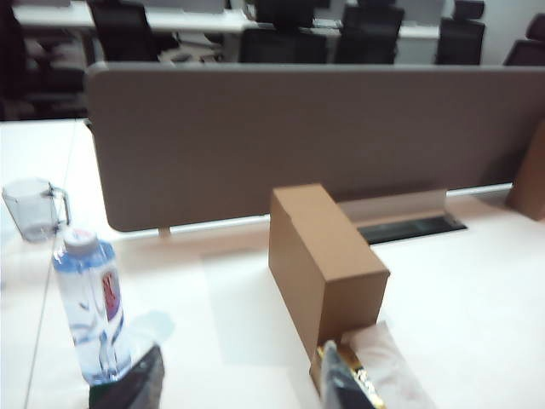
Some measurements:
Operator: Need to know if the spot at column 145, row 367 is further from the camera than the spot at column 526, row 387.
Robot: No.
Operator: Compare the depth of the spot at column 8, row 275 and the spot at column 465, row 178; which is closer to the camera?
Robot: spot at column 8, row 275
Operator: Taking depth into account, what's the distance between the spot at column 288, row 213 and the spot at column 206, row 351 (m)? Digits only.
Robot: 0.238
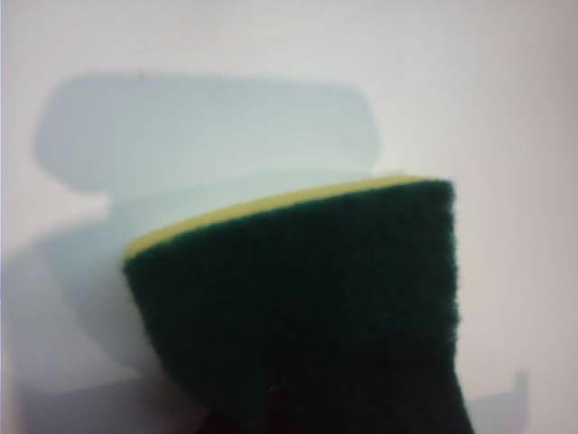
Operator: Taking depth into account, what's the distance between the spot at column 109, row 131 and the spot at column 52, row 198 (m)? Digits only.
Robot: 0.020
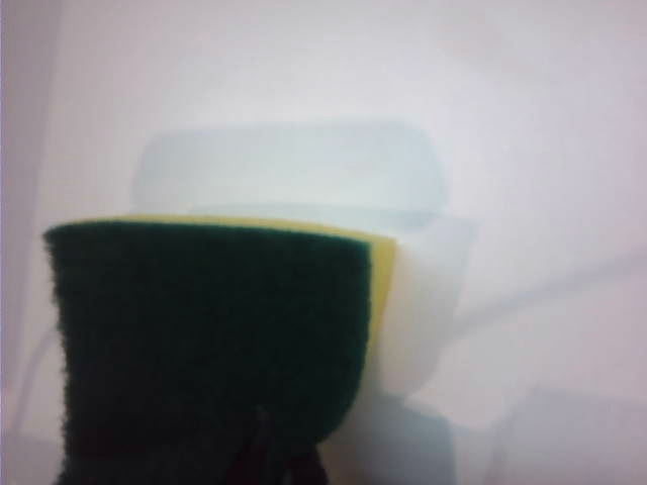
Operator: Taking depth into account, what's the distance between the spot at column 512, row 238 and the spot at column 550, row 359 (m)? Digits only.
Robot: 0.025
